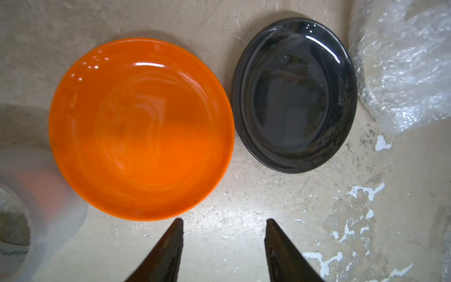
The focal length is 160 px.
Which half of the picture would contain the black plate at pixel 295,85, right or left, after a flip that keeps the left and right edges where they are?
Answer: right
Laying a cloth over one half of the frame, right or left, which half leaves the part of the bubble wrap at pixel 400,50 covered?
Answer: right
